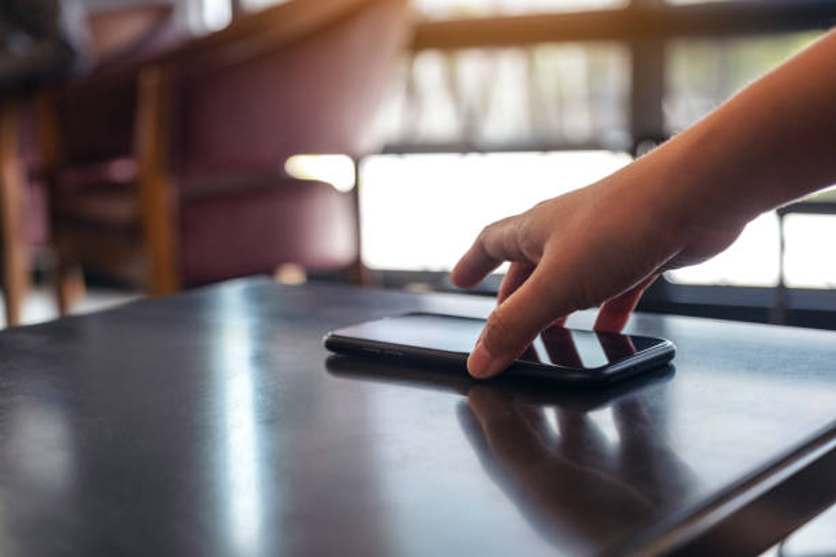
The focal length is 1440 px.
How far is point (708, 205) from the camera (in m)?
0.53
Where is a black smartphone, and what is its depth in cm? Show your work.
Position in the image: (534, 362)
Endpoints: (327, 335), (671, 359)
Span in the image = √((671 - 327)² + (359 - 335)²) = 345 px
True span ≈ 14.0 cm
Distance from the camera = focal length · true span / span in the image = 1440 · 14.0 / 345 = 58.4 cm
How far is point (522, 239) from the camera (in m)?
0.57
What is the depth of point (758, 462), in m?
0.50
